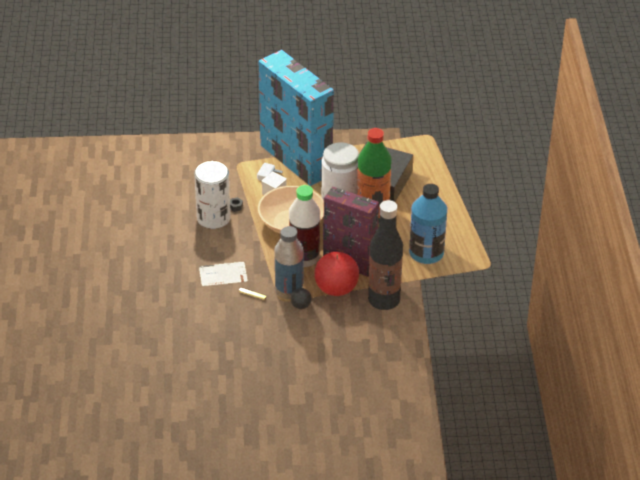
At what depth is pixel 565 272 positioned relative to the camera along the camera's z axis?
3496 millimetres

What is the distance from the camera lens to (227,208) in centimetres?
331.1

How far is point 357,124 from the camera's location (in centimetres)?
454.5

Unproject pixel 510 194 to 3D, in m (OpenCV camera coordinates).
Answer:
(0.484, -0.115, 4.343)

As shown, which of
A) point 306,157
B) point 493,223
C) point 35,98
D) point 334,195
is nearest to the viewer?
point 334,195

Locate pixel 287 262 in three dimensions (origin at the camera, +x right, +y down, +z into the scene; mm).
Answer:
(-59, 41, 3124)

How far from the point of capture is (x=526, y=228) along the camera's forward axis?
4249 millimetres

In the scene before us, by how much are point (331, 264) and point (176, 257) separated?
0.319 meters

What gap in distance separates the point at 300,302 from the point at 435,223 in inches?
11.60

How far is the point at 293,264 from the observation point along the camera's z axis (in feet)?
10.266

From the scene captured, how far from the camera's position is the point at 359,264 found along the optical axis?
322.2 centimetres

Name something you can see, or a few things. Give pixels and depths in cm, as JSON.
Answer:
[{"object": "jar", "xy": [340, 168], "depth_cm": 327.9}, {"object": "bottle", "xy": [374, 169], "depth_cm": 324.7}]

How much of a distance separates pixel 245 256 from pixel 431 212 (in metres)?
0.371

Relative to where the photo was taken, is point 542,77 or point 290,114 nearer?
point 290,114

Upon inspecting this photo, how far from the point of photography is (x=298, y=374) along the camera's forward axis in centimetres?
304.9

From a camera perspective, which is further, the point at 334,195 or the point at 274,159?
the point at 274,159

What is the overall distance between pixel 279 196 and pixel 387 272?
0.358m

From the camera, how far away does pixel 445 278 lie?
4115mm
